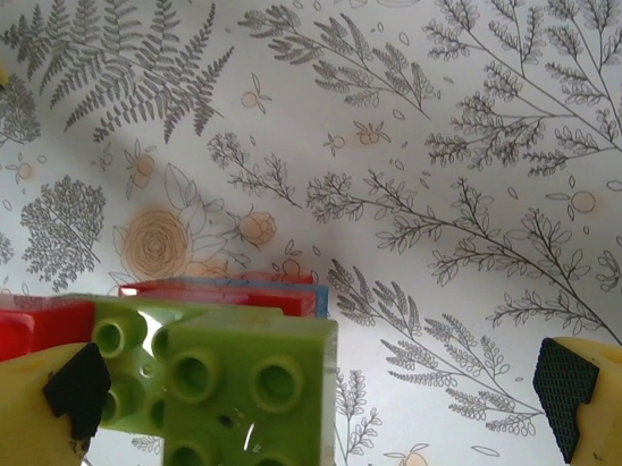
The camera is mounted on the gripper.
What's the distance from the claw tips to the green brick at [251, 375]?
about 1.8 centimeters
